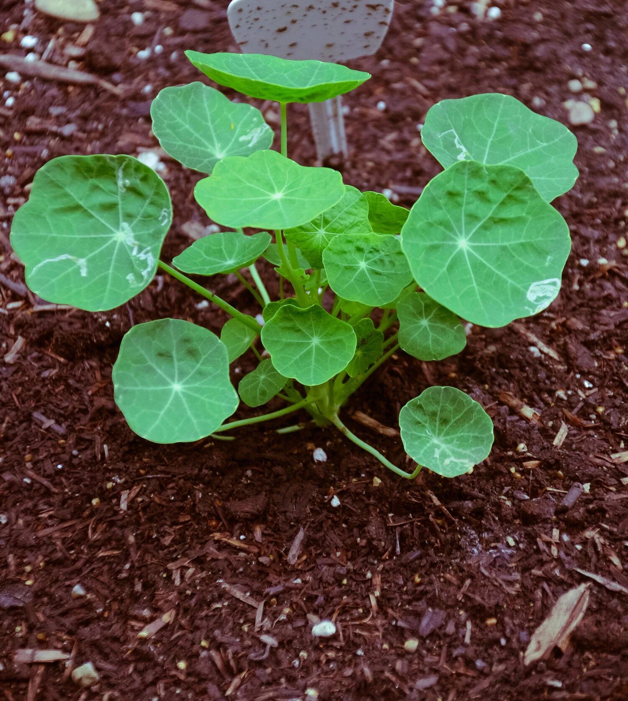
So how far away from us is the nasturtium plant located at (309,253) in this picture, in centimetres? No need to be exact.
About 31 cm.
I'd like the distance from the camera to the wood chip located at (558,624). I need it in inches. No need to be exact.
About 12 in.
